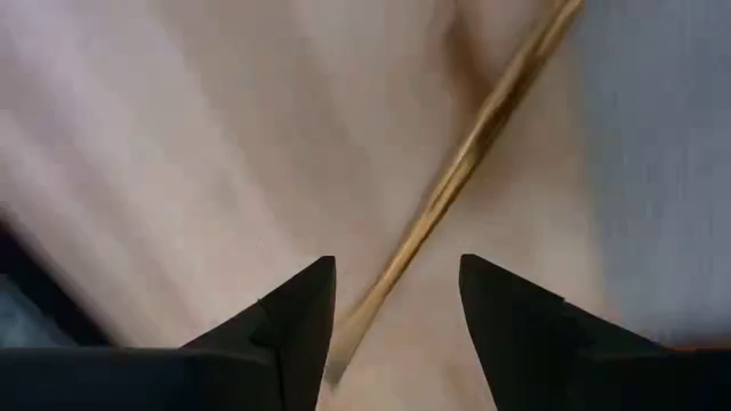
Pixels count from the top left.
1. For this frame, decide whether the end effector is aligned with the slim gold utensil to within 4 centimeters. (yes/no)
No.
